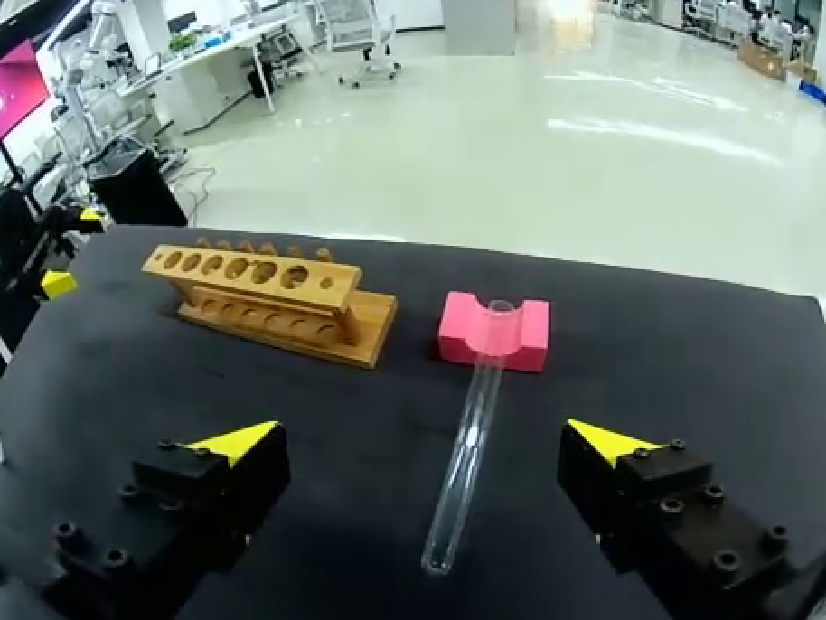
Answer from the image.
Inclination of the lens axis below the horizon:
52 degrees
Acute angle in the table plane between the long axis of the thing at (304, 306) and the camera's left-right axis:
16 degrees
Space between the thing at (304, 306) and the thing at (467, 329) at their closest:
48 mm
